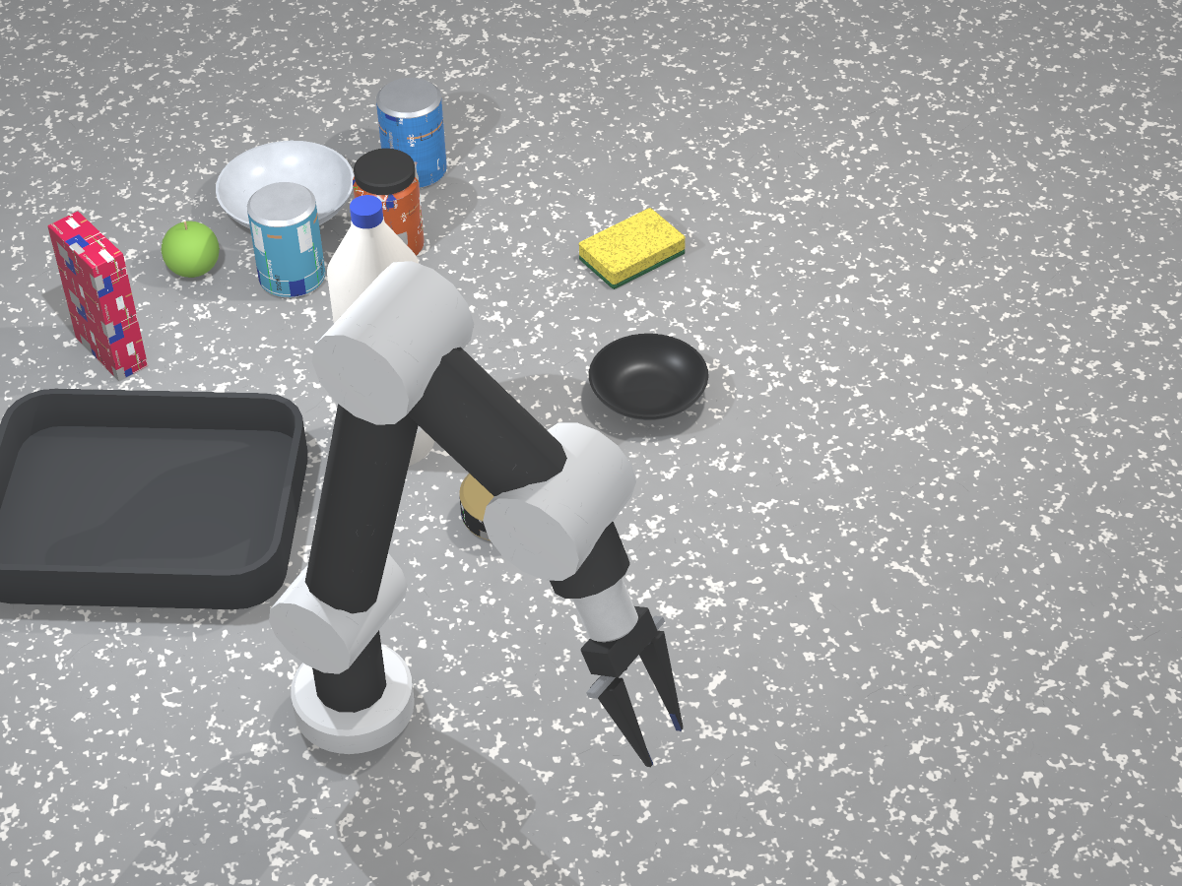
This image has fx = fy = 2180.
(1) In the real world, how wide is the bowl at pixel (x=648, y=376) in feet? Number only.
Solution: 0.4
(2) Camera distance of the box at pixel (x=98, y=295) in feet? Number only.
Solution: 7.3
